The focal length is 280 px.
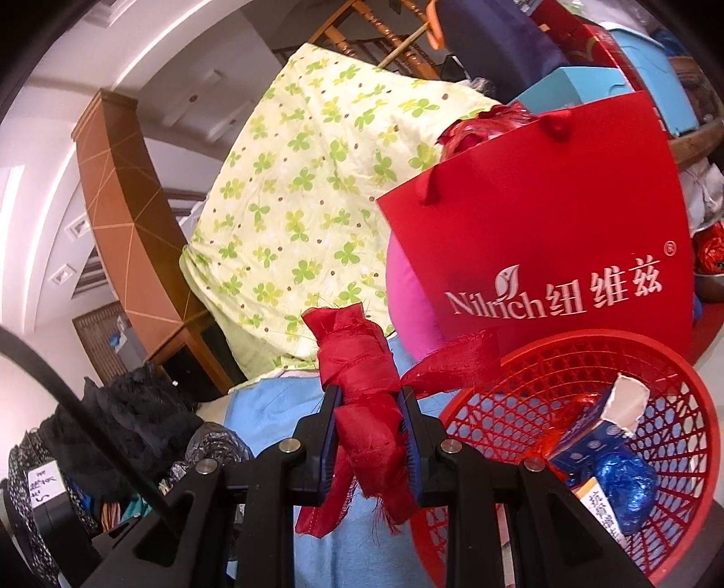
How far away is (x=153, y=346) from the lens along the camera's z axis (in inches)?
44.14

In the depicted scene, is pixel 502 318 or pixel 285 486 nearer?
pixel 285 486

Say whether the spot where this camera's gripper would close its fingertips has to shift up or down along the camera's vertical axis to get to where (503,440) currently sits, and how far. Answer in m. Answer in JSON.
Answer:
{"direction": "down", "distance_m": 0.087}

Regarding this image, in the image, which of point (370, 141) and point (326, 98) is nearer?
point (370, 141)

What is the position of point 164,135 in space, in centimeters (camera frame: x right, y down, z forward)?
(-206.6, -187.9, 177.6)

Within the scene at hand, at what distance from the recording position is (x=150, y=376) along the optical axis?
102.1 centimetres

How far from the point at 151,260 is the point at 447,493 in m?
1.443

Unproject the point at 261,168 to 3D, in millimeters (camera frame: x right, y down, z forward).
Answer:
(-475, -684, 1060)

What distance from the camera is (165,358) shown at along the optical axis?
1125 millimetres

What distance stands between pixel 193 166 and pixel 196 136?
16.05 inches

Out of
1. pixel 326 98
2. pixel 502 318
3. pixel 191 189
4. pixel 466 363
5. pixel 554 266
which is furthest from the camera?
pixel 191 189

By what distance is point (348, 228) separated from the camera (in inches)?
42.25

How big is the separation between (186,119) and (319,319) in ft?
11.108

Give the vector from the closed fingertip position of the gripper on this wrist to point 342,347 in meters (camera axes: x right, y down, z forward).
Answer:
(-0.013, -0.022, 0.009)

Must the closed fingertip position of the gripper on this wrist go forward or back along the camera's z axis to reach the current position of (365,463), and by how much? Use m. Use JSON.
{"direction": "back", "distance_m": 0.035}

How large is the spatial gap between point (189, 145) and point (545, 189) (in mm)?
3511

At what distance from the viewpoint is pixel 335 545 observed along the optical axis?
0.271m

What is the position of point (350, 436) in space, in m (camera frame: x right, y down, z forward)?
(-0.006, 0.045, 0.099)

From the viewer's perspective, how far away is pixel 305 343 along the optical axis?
104.5cm

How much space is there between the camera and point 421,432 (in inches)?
3.39

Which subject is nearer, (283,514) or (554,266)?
(283,514)

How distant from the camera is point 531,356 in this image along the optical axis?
0.222 meters

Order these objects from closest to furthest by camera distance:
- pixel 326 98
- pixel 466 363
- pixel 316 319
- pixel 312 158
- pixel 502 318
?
1. pixel 466 363
2. pixel 316 319
3. pixel 502 318
4. pixel 326 98
5. pixel 312 158

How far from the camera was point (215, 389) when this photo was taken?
116.7 centimetres

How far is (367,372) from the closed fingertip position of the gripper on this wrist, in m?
0.013

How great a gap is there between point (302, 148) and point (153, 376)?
4.162 ft

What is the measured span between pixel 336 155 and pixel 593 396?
94.4 centimetres
